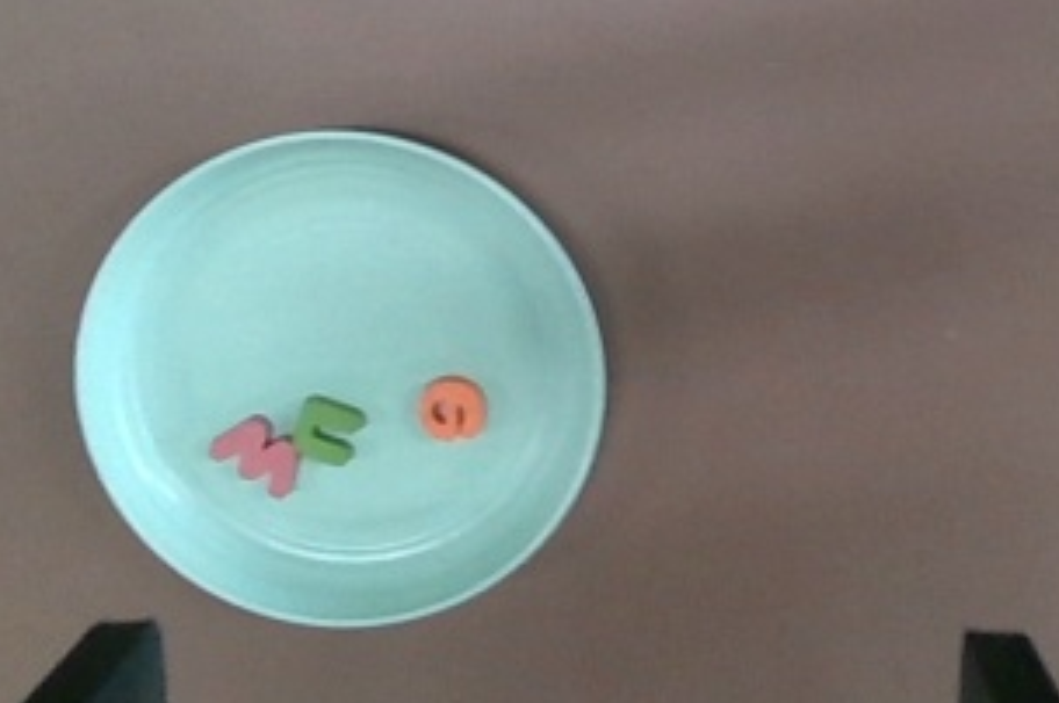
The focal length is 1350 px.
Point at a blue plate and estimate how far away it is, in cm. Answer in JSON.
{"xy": [350, 266], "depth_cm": 52.7}
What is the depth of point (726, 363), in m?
0.545
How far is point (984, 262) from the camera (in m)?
0.542
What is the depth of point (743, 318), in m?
0.541
